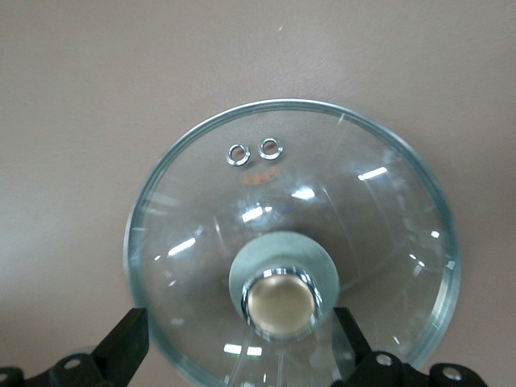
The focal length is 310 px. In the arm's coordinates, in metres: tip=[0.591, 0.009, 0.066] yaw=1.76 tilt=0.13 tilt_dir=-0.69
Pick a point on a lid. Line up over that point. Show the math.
Lid: at (289, 210)
Where the gripper would land: (242, 308)
Offset right in the picture ~ 0.024 m
Offset up in the picture ~ 0.041 m
Picture right, in the arm's axes = (cos(yaw), sin(yaw)) = (cos(1.76), sin(1.76)) = (-0.188, 0.982)
Picture up, in the arm's axes = (-sin(yaw), cos(yaw)) = (-0.982, -0.188)
Move = offset right * picture right + offset up * picture up = 0.024 * (-0.188, 0.982) + 0.041 * (-0.982, -0.188) = (-0.045, 0.016) m
Goal = tip + move = (0.591, 0.009) + (-0.045, 0.016) = (0.546, 0.025) m
Length of the move = sqrt((-0.045)**2 + 0.016**2) = 0.048 m
Lined up to begin with (within 0.02 m)? 0.048 >= 0.02, so no
